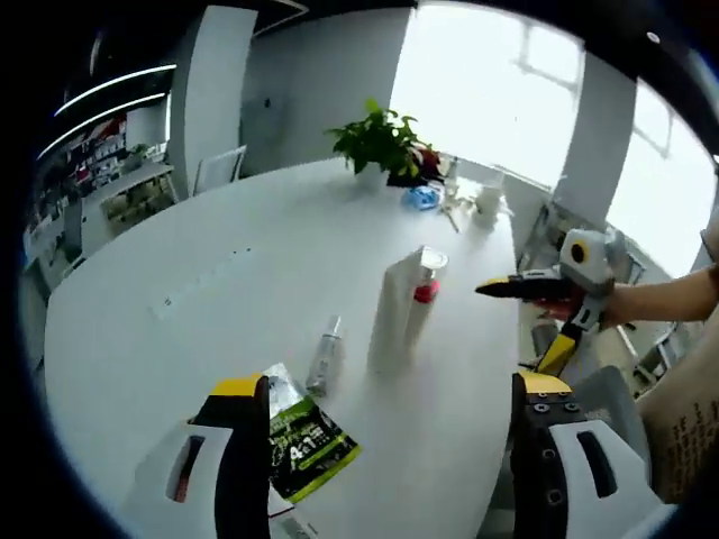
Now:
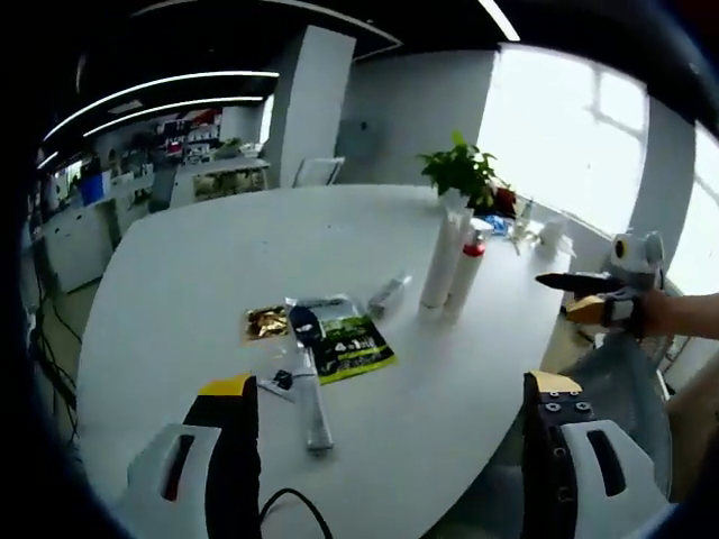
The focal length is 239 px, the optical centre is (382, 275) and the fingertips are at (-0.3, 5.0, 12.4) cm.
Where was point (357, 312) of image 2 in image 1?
[297, 394]
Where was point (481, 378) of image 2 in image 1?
[458, 435]
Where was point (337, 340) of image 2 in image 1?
[289, 445]
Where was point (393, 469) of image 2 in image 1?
out of view
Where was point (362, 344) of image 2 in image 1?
[317, 440]
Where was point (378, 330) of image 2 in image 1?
[327, 415]
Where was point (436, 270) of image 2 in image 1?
[383, 324]
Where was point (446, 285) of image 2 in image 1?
[397, 342]
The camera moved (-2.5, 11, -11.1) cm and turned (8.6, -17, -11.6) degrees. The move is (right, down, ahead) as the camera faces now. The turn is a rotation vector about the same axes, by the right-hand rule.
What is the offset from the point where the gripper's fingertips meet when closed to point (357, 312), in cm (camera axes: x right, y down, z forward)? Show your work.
In image 1: (297, 394)
Lens distortion: too large to triangulate
Depth ≈ 36.6 cm
Right of the camera ≈ -3.9 cm
Down from the camera ≈ 5.8 cm
From the fingertips = (right, down, depth) - fingertips = (-3.9, 5.8, 36.6) - (-0.3, 5.0, 12.4) = (-3.6, 0.8, 24.2) cm
Would closing now pinch that exact spot? no
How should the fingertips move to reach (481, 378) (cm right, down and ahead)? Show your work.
In image 1: (458, 435)
Lens distortion: too large to triangulate
Depth ≈ 28.4 cm
Right of the camera ≈ 13.4 cm
Down from the camera ≈ 14.1 cm
From the fingertips = (right, down, depth) - fingertips = (13.4, 14.1, 28.4) - (-0.3, 5.0, 12.4) = (13.7, 9.1, 16.0) cm
Would closing now pinch that exact spot? no
